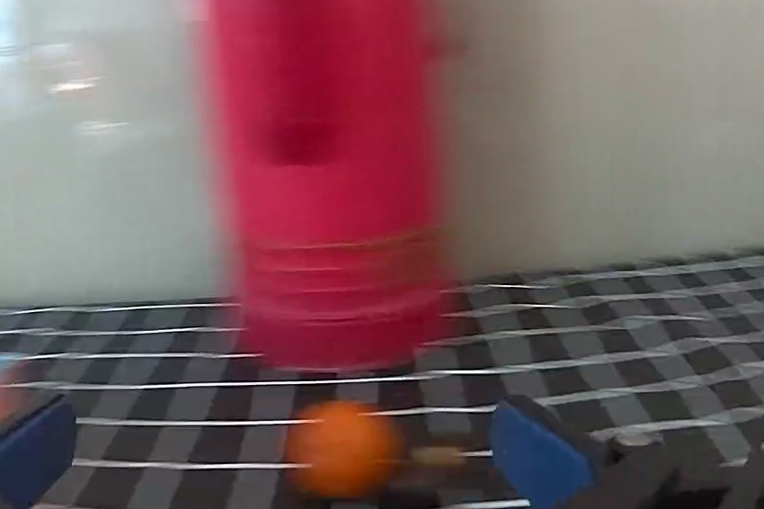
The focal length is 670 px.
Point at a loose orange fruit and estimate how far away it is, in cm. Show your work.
Position in the image: (342, 448)
Opposite edges: (287, 449), (402, 449)
Size in the image = 402 − 287 = 115 px
True size ≈ 4.9 cm
Distance from the camera = focal length × true size / size in the image = 670 × 4.9 / 115 = 28.5 cm
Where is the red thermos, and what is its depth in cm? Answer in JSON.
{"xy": [329, 65], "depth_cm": 33.1}
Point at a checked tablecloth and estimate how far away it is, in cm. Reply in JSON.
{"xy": [751, 379], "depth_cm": 29.7}
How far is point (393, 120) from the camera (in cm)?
35.4
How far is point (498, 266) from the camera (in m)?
0.503
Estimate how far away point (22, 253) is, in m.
0.539
